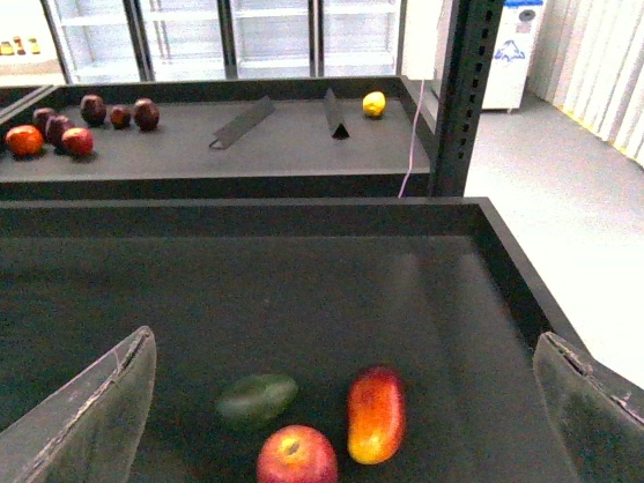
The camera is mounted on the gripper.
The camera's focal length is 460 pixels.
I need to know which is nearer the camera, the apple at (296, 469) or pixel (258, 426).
the apple at (296, 469)

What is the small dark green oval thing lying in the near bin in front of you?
It looks like a dark green piece of produce, possibly an avocado.

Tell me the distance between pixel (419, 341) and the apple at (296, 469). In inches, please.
11.1 inches

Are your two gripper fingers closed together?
No, they are apart.

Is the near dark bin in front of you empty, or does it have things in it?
It has a few fruit- or vegetable-like items in it.

